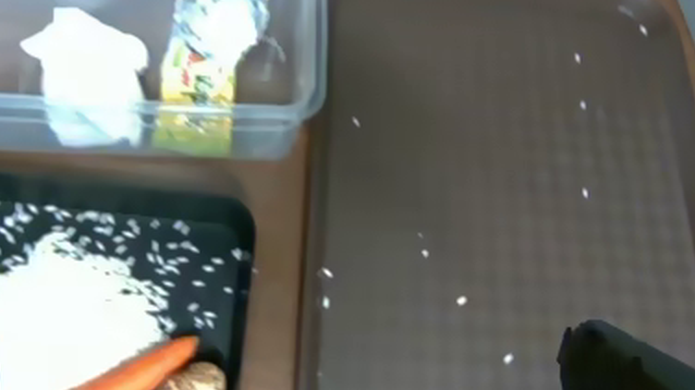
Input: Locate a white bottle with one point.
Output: The camera can't see the white bottle from here.
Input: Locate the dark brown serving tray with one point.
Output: [520, 180]
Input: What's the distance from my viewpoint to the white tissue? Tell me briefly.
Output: That's 414mm.
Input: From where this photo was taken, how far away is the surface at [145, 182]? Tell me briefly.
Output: 416mm or so.
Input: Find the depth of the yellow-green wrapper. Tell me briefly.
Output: About 412mm from the camera.
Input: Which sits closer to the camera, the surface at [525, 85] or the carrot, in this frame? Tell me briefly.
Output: The carrot is the nearer one.
